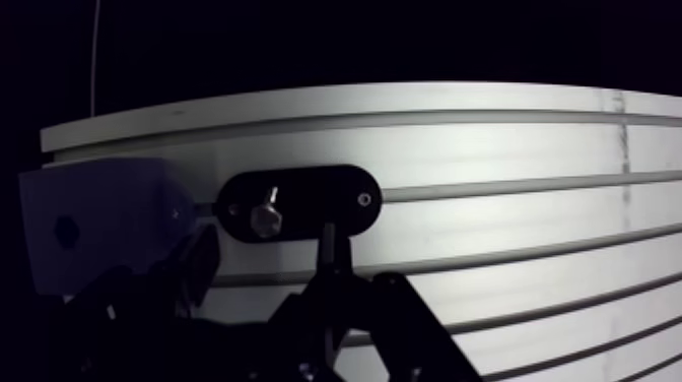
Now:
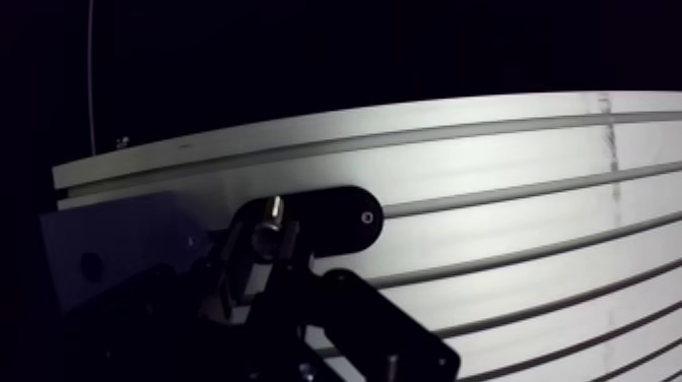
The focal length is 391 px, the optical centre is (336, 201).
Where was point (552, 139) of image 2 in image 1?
[564, 133]
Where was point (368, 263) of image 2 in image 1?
[363, 249]
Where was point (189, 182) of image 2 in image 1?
[180, 151]
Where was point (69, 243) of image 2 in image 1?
[47, 203]
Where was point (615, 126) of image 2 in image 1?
[628, 127]
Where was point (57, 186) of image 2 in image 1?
[44, 149]
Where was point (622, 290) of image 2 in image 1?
[627, 298]
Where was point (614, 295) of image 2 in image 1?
[618, 303]
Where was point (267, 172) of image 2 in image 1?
[263, 144]
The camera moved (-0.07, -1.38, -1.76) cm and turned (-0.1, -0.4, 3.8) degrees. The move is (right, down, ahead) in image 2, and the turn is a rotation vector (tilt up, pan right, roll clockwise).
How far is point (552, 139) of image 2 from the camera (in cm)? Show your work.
Same point in image 1: (564, 133)
Lens distortion: too large to triangulate
Estimated depth ≈ 26.8 cm
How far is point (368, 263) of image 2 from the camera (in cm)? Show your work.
Same point in image 1: (363, 249)
Lens distortion: small
Corrected for the turn = (363, 249) rotated by (0.1, 0.4, -3.8) degrees = (369, 246)
Disparity in y = 246 - 263 = -17 px
Pixels from centre = 246 - 201 = 45 px
Depth = (focal length · move down - pixels from centre · move ahead) / disparity = (391 · (-1.38) - 45 · (-1.76)) / (-17) = (-539.58 - (-79.2)) / (-17) = -460.38 / (-17) = 27.1 cm
